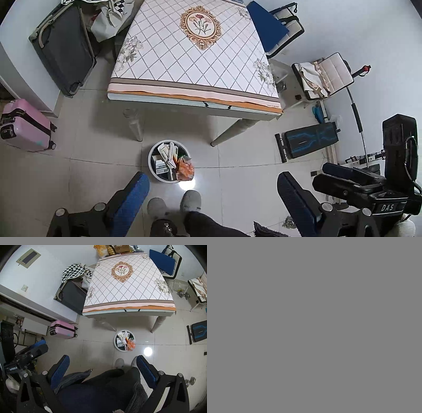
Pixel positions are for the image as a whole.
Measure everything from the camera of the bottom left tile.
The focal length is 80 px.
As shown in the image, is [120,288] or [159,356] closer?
[120,288]

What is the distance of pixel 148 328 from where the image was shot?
1.012 m

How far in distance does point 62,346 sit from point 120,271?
174.5 cm

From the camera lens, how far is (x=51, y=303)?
97.6 cm

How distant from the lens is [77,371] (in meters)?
1.318

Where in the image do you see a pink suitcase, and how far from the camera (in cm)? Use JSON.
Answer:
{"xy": [63, 329], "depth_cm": 121.6}

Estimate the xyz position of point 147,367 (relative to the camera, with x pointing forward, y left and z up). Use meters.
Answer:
(0.079, -0.054, -0.041)

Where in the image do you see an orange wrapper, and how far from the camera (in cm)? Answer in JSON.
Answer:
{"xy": [130, 343], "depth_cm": 78.2}

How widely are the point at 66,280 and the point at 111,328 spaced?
3.436ft

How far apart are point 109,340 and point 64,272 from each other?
4.592 feet

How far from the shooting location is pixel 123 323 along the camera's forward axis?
1.184 m

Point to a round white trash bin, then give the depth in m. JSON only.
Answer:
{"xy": [116, 344], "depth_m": 0.904}

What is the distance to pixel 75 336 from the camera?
1468 millimetres

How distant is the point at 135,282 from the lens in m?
0.473

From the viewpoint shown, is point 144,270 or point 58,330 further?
point 58,330

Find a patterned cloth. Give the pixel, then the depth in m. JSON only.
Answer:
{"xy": [128, 287], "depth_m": 0.489}

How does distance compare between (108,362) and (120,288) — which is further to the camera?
(108,362)

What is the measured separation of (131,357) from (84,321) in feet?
3.444

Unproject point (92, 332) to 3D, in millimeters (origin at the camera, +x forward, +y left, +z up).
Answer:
(1371, 172, 5)

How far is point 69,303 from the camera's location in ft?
3.899

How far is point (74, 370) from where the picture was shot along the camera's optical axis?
4.435 ft
